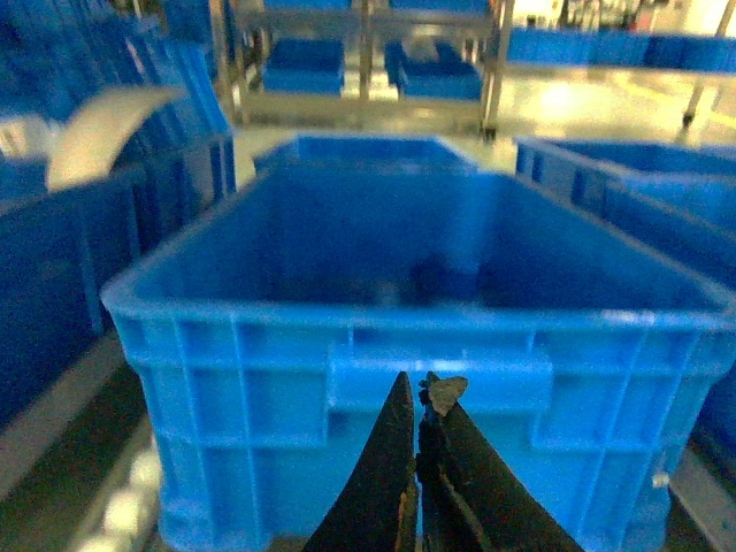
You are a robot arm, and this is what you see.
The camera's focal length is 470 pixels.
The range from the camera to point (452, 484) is 7.2 centimetres.
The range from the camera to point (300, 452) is 24.9 centimetres.
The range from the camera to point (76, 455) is 33.6 centimetres.
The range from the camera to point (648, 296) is 30.2 centimetres.
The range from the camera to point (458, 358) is 21.4 centimetres.
